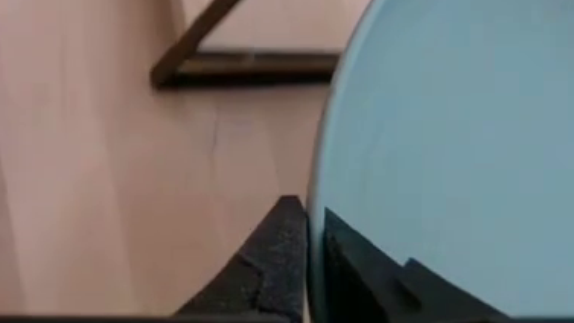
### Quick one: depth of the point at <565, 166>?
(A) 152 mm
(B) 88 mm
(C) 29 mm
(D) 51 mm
A

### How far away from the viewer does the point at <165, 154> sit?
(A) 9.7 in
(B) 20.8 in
A

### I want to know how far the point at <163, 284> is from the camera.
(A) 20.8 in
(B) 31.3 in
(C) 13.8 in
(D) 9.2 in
D

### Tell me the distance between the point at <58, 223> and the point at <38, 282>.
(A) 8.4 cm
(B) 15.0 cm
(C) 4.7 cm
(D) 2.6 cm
D

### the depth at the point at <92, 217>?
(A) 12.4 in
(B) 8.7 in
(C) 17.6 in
B

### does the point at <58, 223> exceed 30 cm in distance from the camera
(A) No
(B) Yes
A

